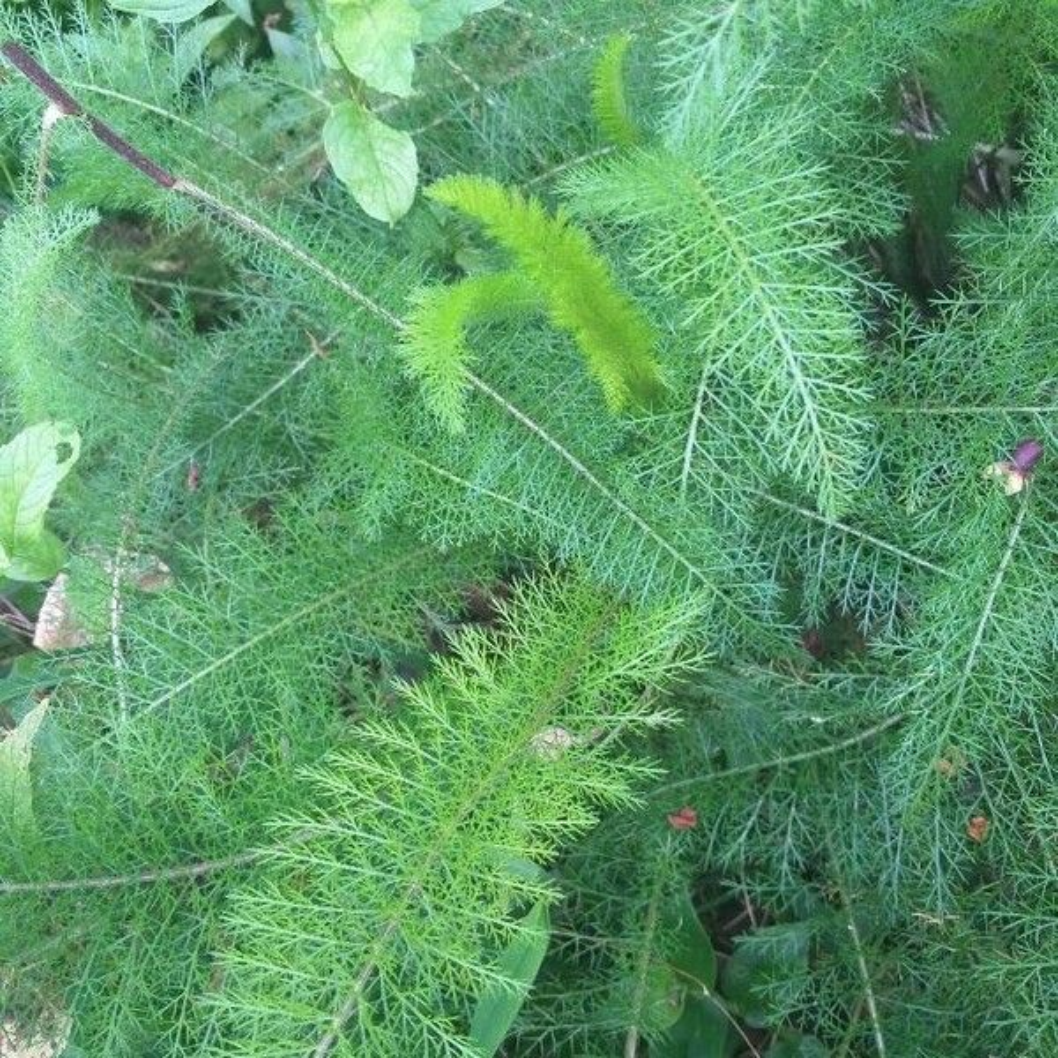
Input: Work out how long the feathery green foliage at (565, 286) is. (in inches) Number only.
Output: 4.4
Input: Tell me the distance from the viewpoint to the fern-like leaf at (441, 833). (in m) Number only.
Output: 0.786
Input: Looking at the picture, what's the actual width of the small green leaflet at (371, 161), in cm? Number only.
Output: 3.6
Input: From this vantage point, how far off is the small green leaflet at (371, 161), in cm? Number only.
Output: 85.9
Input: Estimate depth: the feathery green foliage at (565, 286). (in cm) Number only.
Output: 75.4
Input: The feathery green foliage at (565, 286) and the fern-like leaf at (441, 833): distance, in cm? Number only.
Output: 22.3
